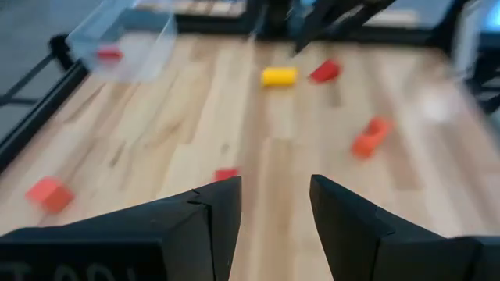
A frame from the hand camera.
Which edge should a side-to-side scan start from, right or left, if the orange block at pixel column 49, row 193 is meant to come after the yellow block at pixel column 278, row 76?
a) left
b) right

b) right

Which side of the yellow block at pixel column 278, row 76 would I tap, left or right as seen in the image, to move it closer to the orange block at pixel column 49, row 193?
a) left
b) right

b) right

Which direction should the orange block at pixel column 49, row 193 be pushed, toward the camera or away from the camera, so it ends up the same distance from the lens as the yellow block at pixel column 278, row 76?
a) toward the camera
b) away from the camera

b) away from the camera

